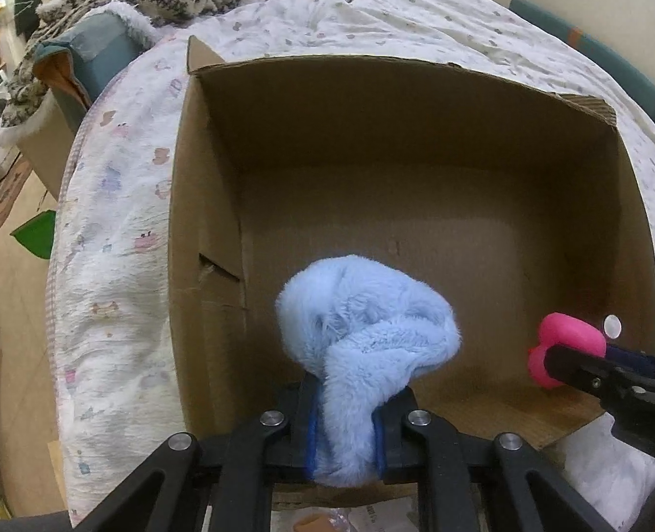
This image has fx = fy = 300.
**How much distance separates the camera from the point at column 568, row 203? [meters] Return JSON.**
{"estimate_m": 0.201}

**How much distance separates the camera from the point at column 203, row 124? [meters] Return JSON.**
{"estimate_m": 0.121}

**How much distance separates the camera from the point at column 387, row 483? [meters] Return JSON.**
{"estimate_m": 0.063}

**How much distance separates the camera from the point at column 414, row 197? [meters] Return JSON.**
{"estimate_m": 0.211}

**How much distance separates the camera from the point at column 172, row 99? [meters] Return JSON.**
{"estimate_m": 0.304}

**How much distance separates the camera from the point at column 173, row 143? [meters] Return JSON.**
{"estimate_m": 0.291}

